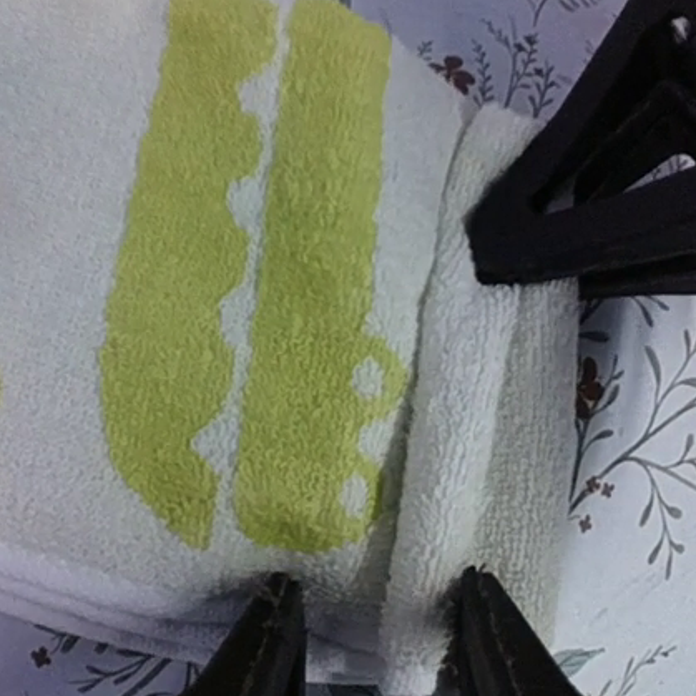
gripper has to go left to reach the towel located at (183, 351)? yes
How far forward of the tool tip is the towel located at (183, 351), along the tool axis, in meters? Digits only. 0.018
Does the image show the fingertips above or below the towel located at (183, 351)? below
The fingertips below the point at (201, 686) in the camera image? no
